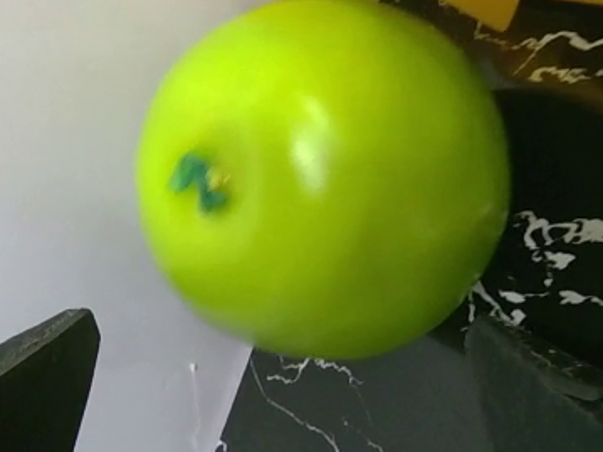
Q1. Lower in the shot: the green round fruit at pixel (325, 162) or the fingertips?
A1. the fingertips

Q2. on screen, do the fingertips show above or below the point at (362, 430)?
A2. above

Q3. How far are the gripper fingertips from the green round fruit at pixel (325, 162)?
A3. approximately 50 millimetres

